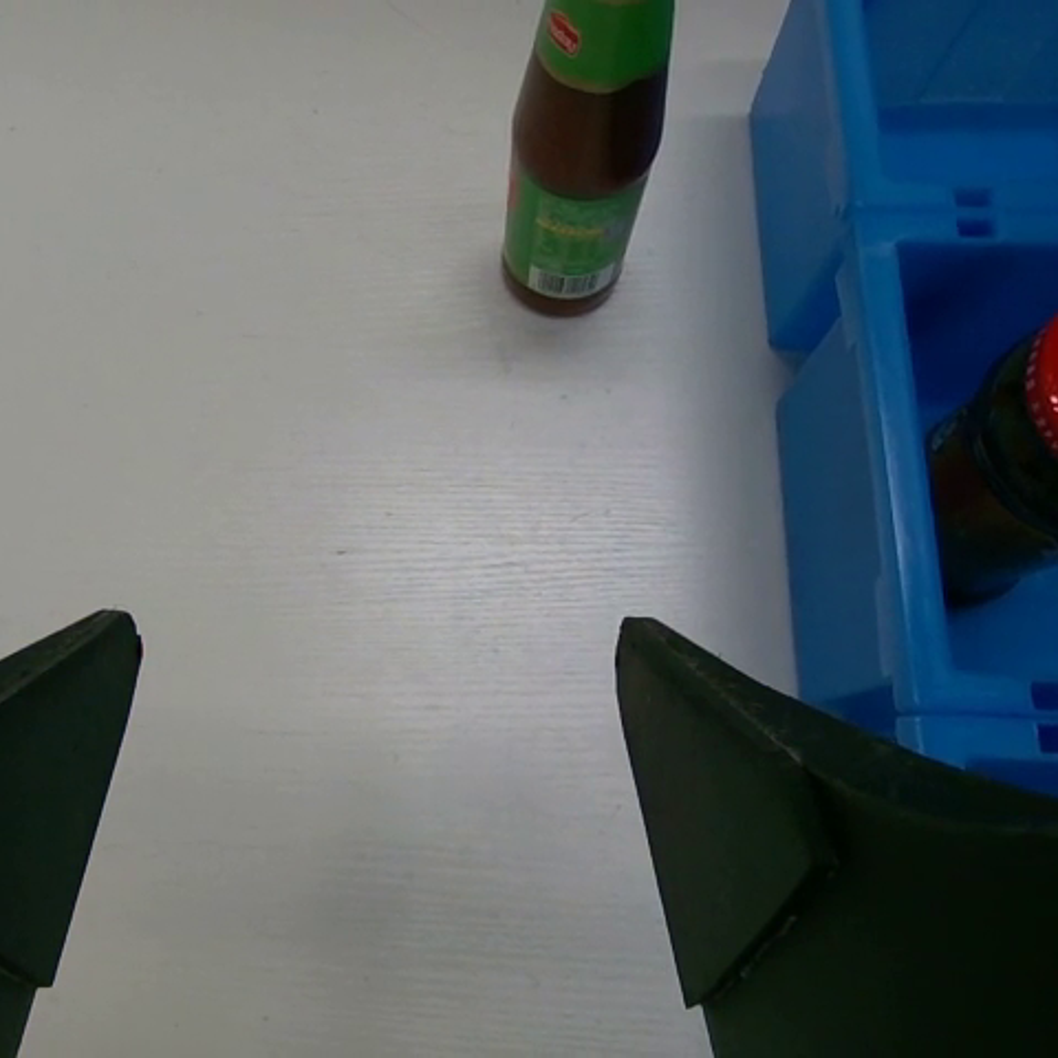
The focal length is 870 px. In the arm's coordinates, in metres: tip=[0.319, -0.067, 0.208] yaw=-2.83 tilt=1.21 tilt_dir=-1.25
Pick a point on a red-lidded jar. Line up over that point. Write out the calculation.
Red-lidded jar: pixel (1028, 461)
Going straight down, the gripper lands at: (407, 742)
Error right in the picture: about 0.169 m
Error up in the picture: about 0.061 m
Picture right, in the arm's axes = (cos(yaw), sin(yaw)) = (cos(-2.83), sin(-2.83)) = (-0.952, -0.307)
Picture up, in the arm's axes = (-sin(yaw), cos(yaw)) = (0.307, -0.952)
Move = error right * picture right + error up * picture up = 0.169 * (-0.952, -0.307) + 0.061 * (0.307, -0.952) = (-0.142, -0.110) m
New position = tip + move = (0.319, -0.067) + (-0.142, -0.110) = (0.177, -0.177) m
Distance to move = sqrt((-0.142)^2 + (-0.110)^2) = 0.180 m
Lined up already (within 0.02 m)? 0.180 >= 0.02, so no
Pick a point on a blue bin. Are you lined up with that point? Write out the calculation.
Blue bin: pixel (900, 137)
Going straight down, the gripper lands at: (407, 742)
Error right in the picture: about 0.228 m
Error up in the picture: about 0.271 m
Picture right, in the arm's axes = (cos(yaw), sin(yaw)) = (cos(-2.83), sin(-2.83)) = (-0.952, -0.307)
Picture up, in the arm's axes = (-sin(yaw), cos(yaw)) = (0.307, -0.952)
Move = error right * picture right + error up * picture up = 0.228 * (-0.952, -0.307) + 0.271 * (0.307, -0.952) = (-0.134, -0.328) m
New position = tip + move = (0.319, -0.067) + (-0.134, -0.328) = (0.185, -0.395) m
Distance to move = sqrt((-0.134)^2 + (-0.328)^2) = 0.354 m
Lined up (within 0.02 m)? 0.354 >= 0.02, so no
